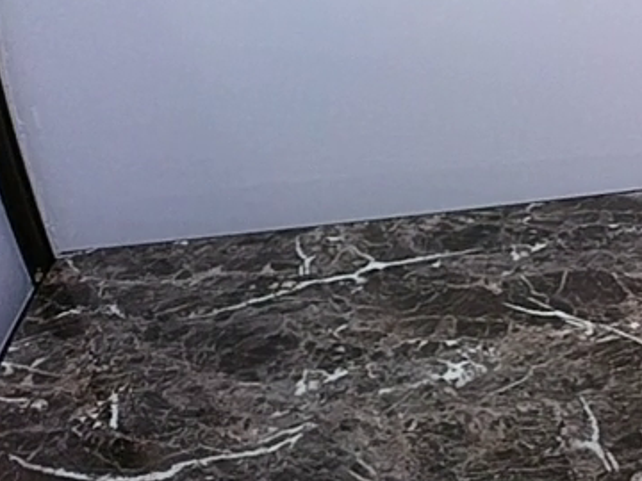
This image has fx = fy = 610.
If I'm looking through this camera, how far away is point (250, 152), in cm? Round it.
65
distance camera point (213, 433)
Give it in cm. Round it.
42
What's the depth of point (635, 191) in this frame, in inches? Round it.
26
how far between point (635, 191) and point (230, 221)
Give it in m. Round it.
0.47
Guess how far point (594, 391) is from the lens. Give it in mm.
408
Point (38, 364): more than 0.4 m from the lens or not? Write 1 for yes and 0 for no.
1
